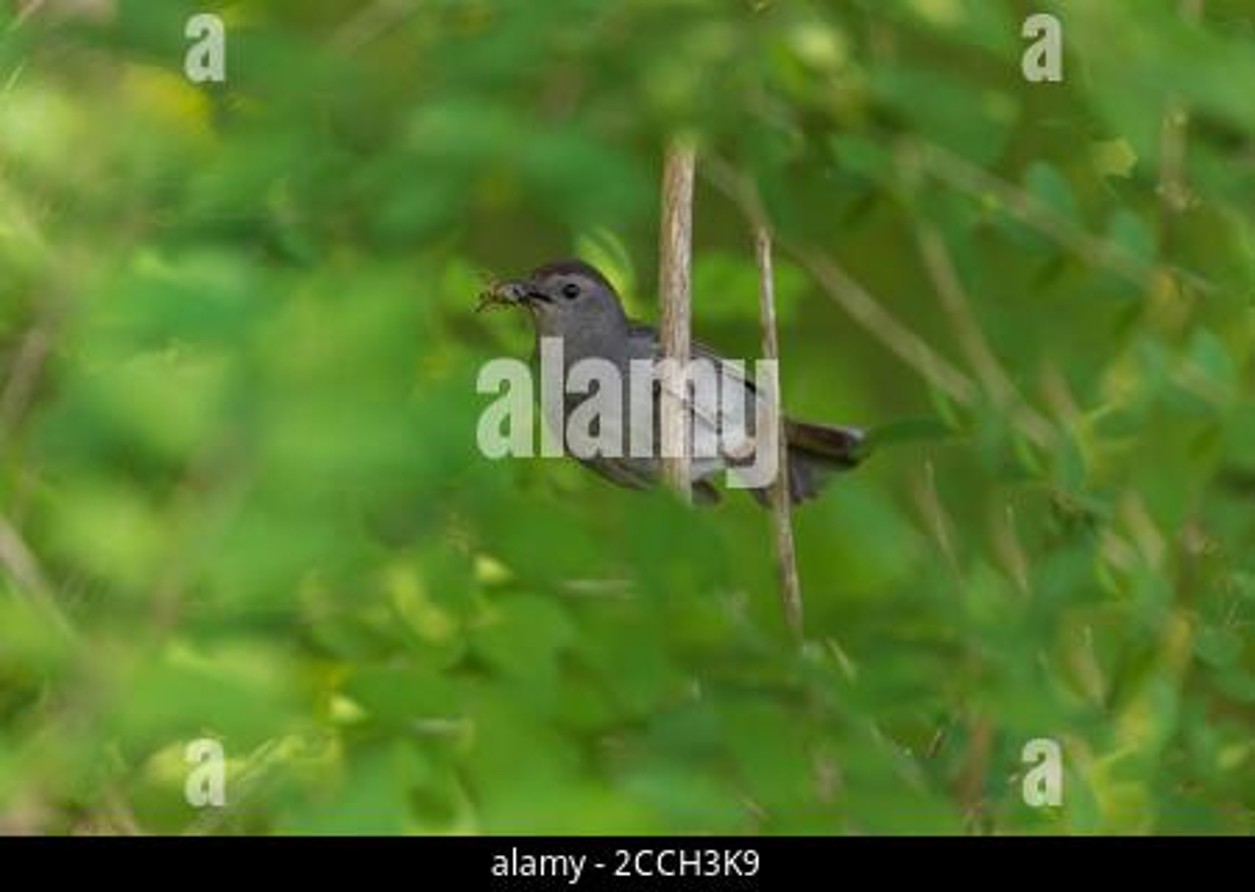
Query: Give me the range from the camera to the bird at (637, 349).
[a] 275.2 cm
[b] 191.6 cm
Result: [b] 191.6 cm
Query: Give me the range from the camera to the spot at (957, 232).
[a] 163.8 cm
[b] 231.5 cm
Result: [a] 163.8 cm
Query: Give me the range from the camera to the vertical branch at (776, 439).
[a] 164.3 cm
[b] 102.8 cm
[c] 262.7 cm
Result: [a] 164.3 cm
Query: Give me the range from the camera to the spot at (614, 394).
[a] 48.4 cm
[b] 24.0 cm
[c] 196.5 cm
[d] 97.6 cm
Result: [c] 196.5 cm
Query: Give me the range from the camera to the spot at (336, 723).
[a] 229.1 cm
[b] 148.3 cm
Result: [b] 148.3 cm
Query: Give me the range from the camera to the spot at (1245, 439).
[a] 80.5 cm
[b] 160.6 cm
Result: [b] 160.6 cm
